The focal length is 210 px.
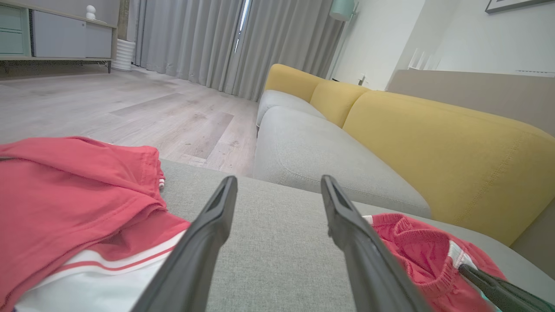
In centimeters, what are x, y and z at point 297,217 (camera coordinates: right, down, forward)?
(3.0, 7.7, 31.5)

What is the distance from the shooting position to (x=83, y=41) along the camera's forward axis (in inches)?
70.18

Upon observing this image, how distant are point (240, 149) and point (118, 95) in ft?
3.863

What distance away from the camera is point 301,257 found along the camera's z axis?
0.242 meters

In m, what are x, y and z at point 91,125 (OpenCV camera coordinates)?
(-1.017, -0.219, 1.131)

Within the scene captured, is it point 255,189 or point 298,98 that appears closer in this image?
point 255,189

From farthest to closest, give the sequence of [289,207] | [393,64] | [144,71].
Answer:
[144,71] > [393,64] > [289,207]

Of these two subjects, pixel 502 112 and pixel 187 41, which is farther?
pixel 187 41

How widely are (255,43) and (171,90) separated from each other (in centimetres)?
154.2

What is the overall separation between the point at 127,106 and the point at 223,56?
82.64 inches

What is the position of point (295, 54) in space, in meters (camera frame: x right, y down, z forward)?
(0.280, -1.732, 3.276)

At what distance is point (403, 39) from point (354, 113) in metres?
0.796

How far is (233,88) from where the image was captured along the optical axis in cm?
340.5

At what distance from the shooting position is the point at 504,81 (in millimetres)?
881

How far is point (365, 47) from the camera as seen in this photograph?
2293 mm

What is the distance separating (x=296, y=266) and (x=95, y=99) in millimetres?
1912

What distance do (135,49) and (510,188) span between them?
4135 mm

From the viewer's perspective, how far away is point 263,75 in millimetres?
3359

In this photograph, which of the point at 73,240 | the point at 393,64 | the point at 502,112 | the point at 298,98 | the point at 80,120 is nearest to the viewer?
the point at 73,240

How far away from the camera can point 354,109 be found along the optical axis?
5.020 ft

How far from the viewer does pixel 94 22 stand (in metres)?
1.829

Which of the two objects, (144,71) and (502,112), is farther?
(144,71)

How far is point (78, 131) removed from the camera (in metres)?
1.039
